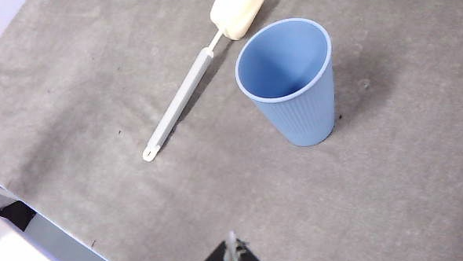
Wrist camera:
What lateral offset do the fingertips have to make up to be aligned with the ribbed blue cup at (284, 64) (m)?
Close to 0.052 metres to the right.
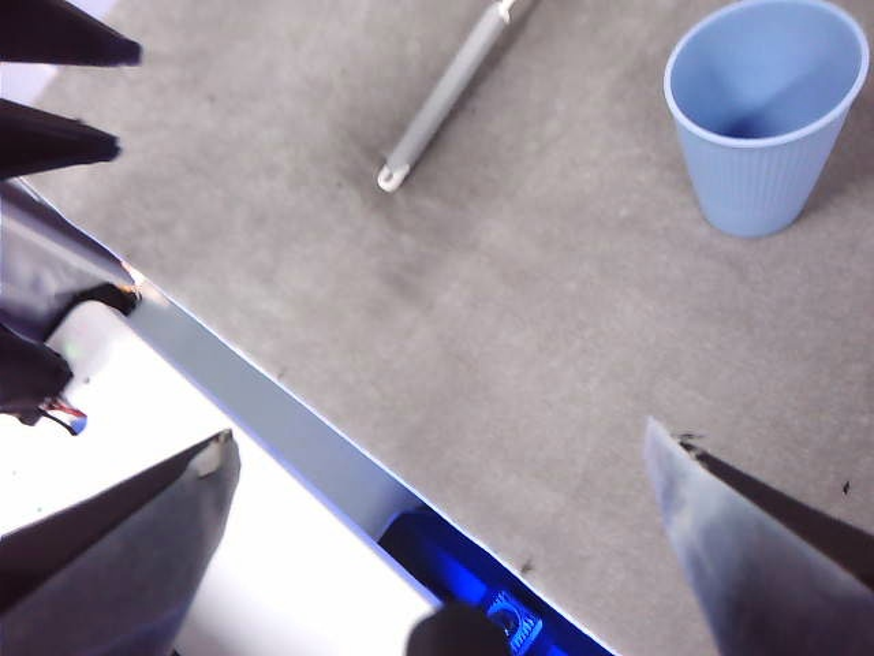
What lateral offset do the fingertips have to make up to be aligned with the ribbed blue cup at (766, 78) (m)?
Close to 0.160 metres to the right.
